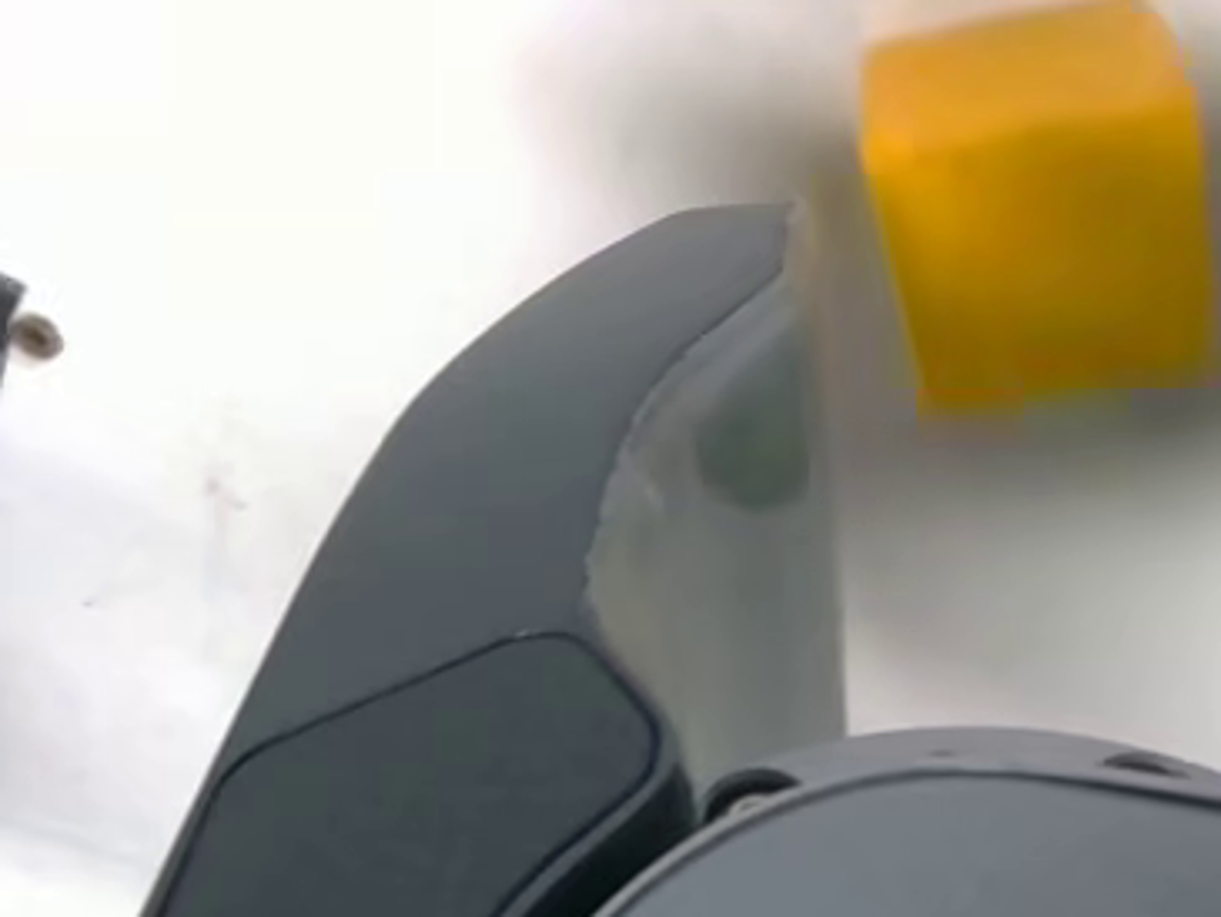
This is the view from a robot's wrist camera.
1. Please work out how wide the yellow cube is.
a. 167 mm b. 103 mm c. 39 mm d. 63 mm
c
